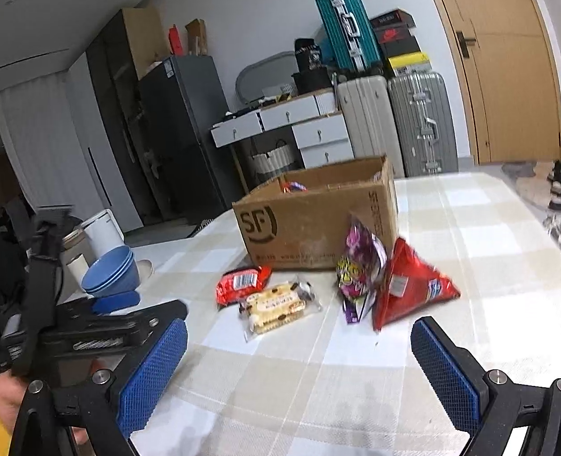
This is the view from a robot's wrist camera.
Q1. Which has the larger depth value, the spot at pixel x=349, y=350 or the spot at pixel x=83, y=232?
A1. the spot at pixel x=83, y=232

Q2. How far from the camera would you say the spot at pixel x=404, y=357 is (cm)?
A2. 20.4 centimeters

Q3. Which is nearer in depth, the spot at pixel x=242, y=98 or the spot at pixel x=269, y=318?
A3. the spot at pixel x=269, y=318

